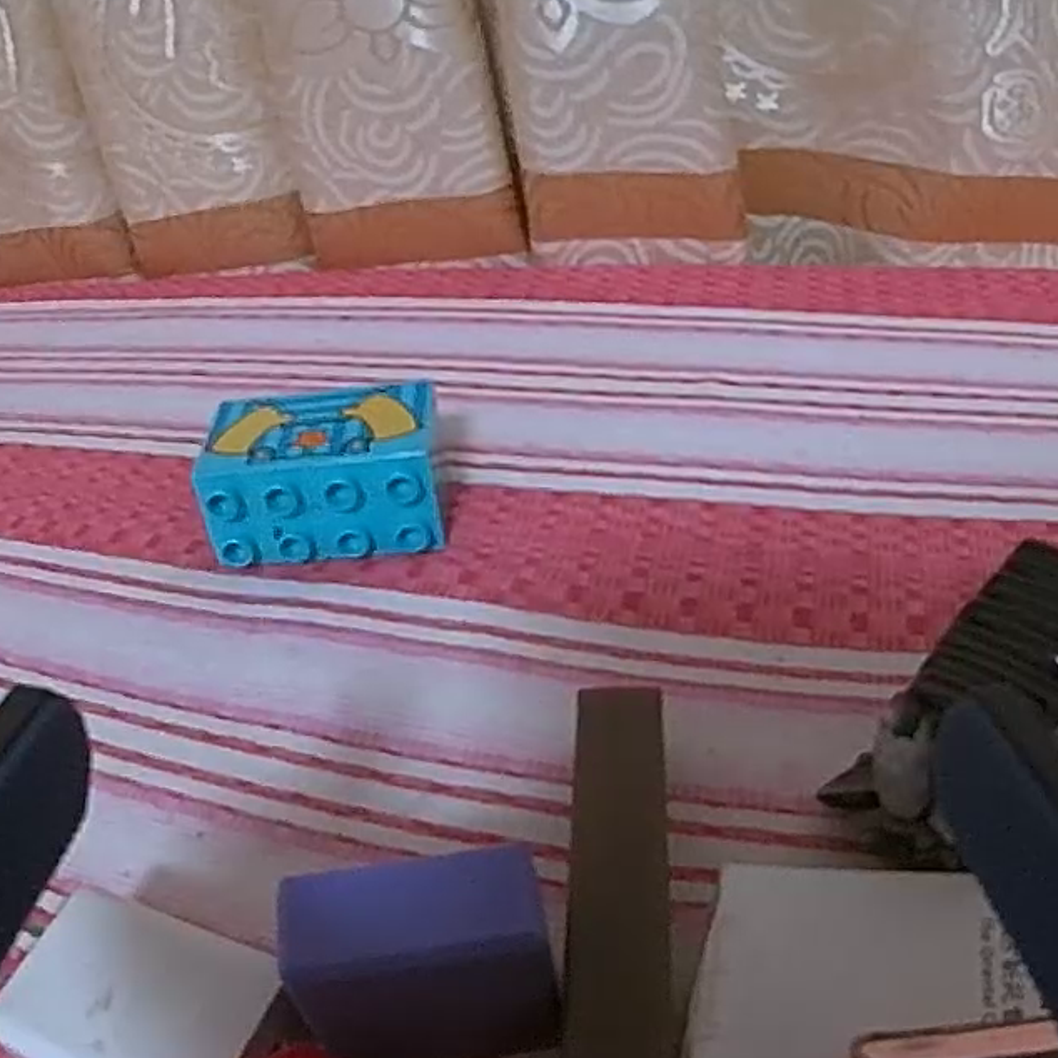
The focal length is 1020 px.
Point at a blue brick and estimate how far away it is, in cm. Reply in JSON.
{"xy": [292, 479], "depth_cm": 25.9}
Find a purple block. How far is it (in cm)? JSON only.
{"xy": [404, 962], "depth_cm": 12.9}
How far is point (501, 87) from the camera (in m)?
0.40
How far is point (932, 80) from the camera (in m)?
0.36
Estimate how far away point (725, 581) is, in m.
0.25
